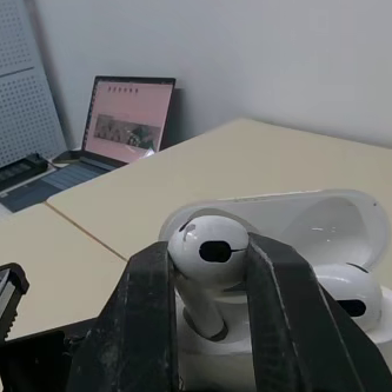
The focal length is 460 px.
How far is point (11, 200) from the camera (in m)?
1.042
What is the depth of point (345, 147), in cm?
65.7
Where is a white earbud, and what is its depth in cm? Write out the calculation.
Position in the image: (209, 247)
Edges: (208, 215), (208, 338)
Apparent span = 338 - 215 = 123 px
Physical span: about 2.7 cm
Depth = focal length * physical span / apparent span = 460 * 2.7 / 123 = 10.1 cm
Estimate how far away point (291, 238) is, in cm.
11.1
